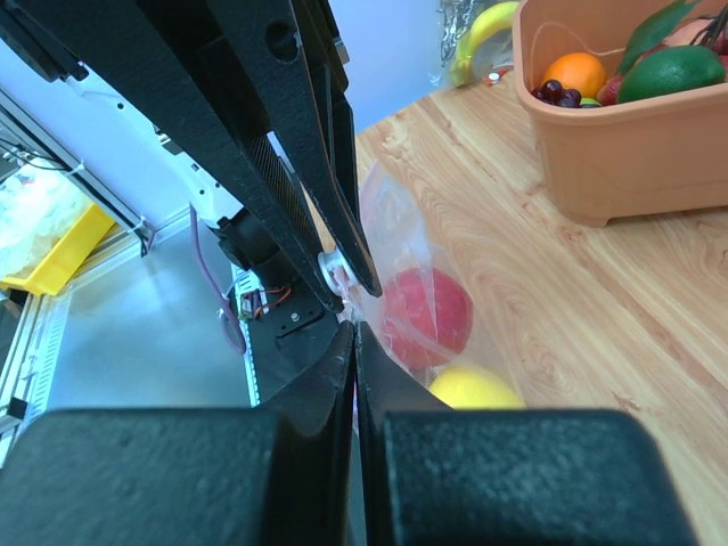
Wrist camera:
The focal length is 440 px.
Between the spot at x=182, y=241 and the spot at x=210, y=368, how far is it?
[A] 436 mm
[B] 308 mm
B
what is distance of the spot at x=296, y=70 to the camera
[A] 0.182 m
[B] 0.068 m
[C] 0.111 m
C
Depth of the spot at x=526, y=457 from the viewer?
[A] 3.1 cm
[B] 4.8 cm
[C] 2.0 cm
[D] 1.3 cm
A
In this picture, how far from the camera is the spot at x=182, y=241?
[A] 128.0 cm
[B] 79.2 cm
B
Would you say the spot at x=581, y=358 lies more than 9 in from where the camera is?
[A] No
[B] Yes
B
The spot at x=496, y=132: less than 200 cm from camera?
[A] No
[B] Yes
B
